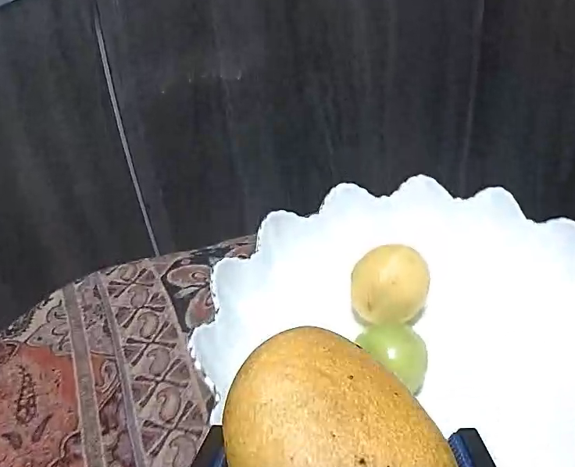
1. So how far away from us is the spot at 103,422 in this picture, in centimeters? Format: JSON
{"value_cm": 29.4}
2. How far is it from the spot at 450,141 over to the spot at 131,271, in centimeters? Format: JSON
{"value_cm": 45.0}
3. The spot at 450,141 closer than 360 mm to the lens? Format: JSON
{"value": false}
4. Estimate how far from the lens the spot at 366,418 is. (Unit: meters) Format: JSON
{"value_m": 0.087}
